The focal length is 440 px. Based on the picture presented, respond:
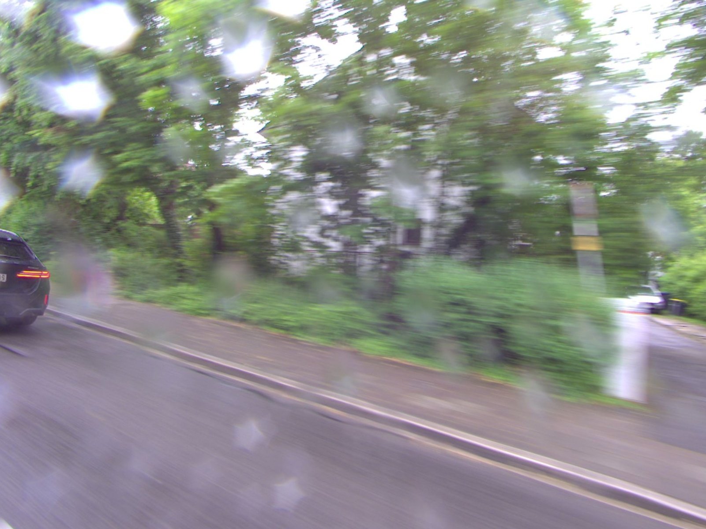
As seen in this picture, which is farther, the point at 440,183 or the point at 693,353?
the point at 693,353

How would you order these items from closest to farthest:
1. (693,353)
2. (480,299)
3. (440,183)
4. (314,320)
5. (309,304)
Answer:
(480,299), (440,183), (314,320), (309,304), (693,353)

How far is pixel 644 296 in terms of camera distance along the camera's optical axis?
26.7ft

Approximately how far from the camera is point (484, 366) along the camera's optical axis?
681 cm

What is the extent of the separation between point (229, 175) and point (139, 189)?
7.07ft

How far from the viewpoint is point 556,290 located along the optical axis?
20.0 ft

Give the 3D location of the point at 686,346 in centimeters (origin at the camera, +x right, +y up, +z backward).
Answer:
(1057, -251, -1319)

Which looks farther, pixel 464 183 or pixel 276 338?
pixel 276 338

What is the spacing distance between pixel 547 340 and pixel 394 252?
4.48 meters

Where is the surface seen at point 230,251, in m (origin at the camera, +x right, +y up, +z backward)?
(-3.73, 0.39, -13.62)

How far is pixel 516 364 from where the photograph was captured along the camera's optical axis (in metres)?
6.96

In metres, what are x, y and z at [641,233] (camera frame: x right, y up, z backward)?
(5.78, 0.60, -8.45)

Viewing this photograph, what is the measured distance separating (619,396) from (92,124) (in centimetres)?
1188

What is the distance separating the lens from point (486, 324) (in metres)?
6.61

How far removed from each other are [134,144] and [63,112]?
1662mm

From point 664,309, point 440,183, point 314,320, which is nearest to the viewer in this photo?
point 440,183

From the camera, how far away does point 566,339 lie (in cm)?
581

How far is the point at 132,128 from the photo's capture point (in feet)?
31.2

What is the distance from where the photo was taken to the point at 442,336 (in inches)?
267

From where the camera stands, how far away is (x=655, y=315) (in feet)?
69.9

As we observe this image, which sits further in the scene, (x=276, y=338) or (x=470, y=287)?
(x=276, y=338)

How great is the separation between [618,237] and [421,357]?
4.41 meters

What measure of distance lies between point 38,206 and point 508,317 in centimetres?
1596
